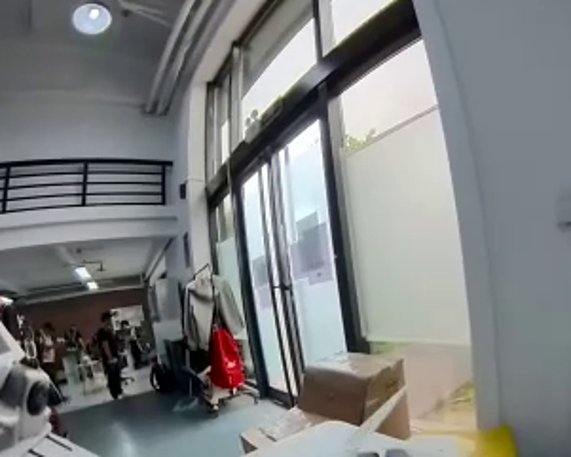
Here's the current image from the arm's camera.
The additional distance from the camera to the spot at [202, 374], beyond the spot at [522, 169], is 6.8 ft.
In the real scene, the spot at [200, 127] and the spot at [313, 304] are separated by 12.1 ft, point to point.
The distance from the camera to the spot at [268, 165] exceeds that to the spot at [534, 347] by 7.2 ft.
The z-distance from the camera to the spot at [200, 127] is 15.5 ft.
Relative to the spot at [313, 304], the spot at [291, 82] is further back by 1.8 ft.
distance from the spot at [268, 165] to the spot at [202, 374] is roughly 7.1 ft
